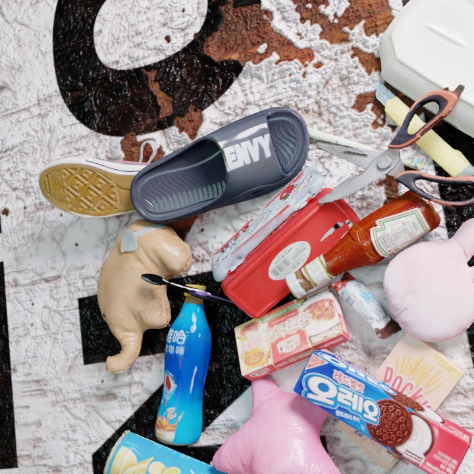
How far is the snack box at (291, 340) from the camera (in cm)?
80.2
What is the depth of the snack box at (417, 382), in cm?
75.0
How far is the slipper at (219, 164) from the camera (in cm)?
81.8
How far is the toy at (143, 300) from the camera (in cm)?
88.8
